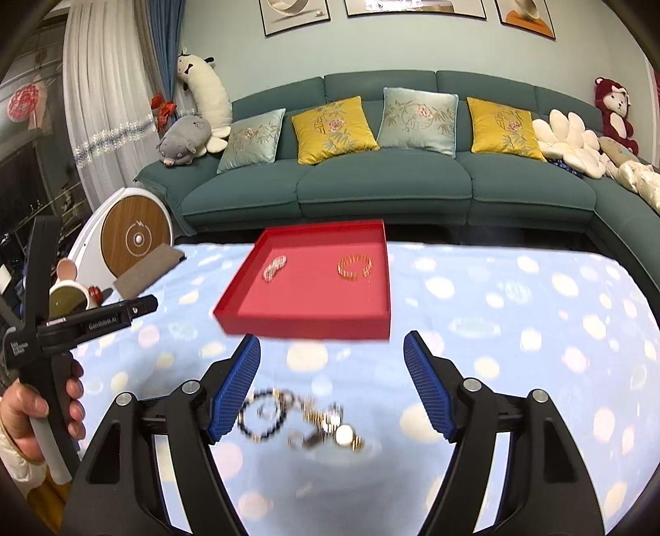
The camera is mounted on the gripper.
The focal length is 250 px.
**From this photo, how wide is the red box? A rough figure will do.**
Looks like 256mm.

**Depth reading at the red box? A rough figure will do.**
Roughly 391mm from the viewpoint.

